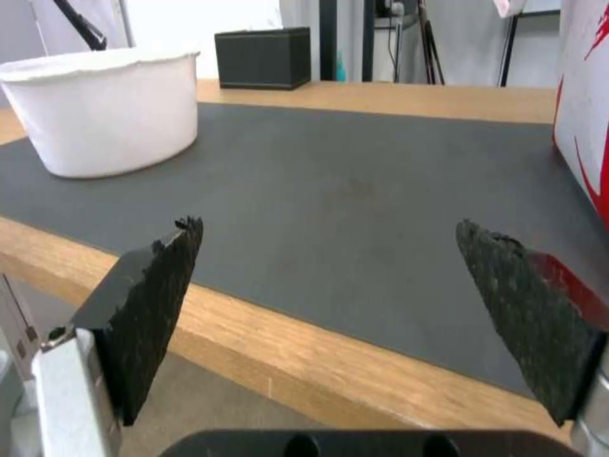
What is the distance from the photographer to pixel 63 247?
0.888 ft

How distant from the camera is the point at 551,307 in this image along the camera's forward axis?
82 millimetres

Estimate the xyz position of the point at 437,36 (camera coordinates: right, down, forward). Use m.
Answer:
(1.103, -1.206, 2.583)

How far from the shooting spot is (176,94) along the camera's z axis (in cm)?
39.1

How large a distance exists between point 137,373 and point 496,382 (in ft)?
0.521

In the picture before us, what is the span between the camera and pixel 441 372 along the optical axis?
0.159 metres

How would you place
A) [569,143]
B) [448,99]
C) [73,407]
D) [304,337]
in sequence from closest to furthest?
[73,407] < [304,337] < [569,143] < [448,99]

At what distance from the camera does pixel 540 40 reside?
7.305ft

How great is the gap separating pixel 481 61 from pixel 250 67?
247.9 cm

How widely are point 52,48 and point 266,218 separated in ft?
4.100

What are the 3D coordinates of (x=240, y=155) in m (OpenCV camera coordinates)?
(-0.087, -0.072, 0.411)

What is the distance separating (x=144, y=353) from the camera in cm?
8.9

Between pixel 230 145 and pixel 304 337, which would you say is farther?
pixel 230 145

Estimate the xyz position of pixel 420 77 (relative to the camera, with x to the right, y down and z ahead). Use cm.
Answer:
(99.2, -98.3, 267.5)

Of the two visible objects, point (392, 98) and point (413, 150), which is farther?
point (392, 98)

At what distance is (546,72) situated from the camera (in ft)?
7.477

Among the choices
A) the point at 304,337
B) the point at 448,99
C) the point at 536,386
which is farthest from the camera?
the point at 448,99

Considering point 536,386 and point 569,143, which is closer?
point 536,386

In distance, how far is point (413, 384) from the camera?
0.156 m

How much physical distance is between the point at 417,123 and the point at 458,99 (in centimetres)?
16.1

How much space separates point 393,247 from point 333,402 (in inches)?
4.42

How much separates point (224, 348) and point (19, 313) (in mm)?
904

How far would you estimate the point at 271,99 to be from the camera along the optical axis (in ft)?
2.142
